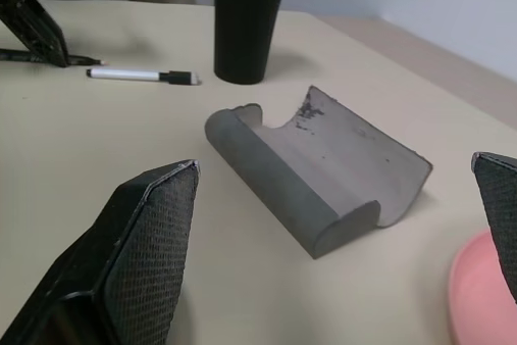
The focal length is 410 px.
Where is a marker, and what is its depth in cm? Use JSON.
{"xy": [106, 74], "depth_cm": 40.2}
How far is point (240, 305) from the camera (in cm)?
20.5
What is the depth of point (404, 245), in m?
0.27
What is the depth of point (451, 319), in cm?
20.9
